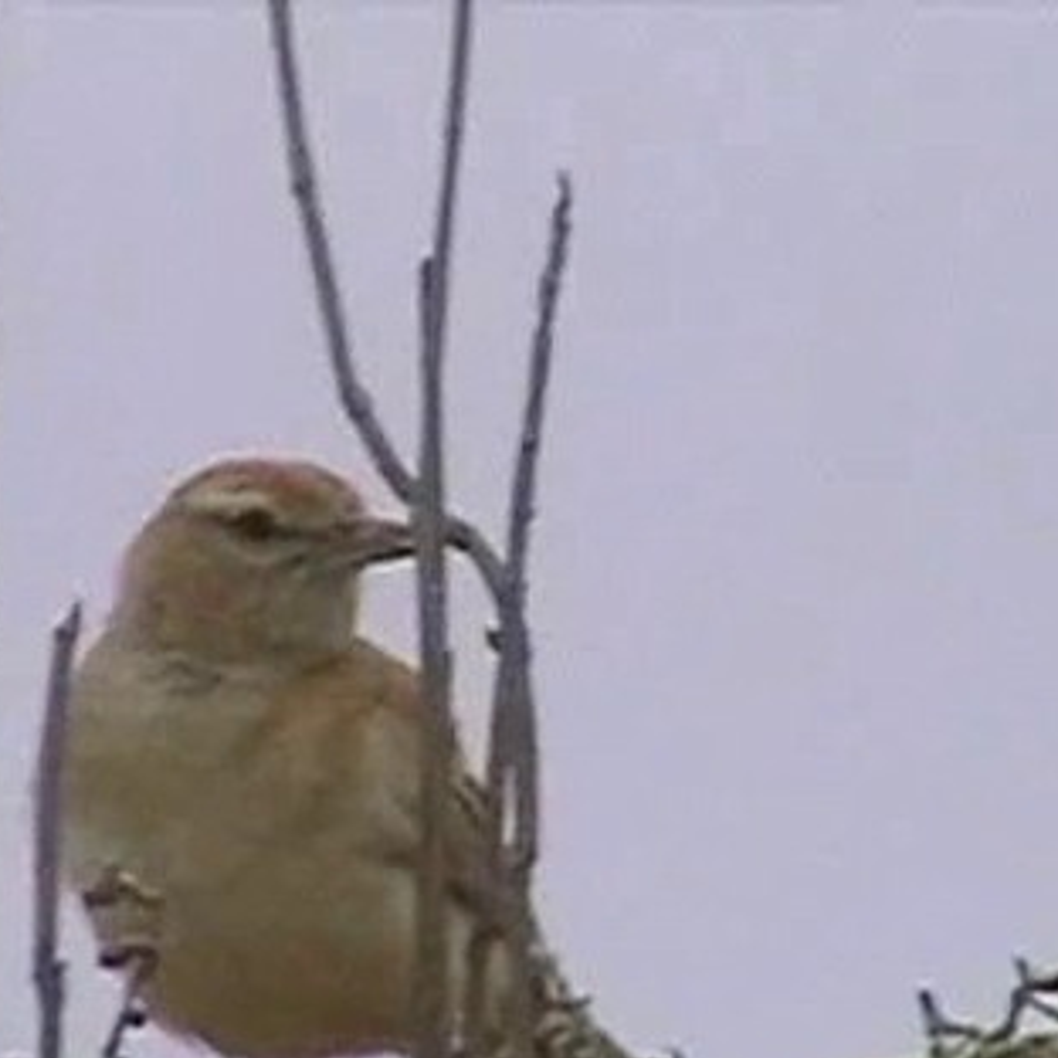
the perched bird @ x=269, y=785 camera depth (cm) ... 113.8
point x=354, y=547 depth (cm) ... 117.1
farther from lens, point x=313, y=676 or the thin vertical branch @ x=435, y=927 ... point x=313, y=676
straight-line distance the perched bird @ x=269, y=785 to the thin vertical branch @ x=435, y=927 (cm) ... 16.0
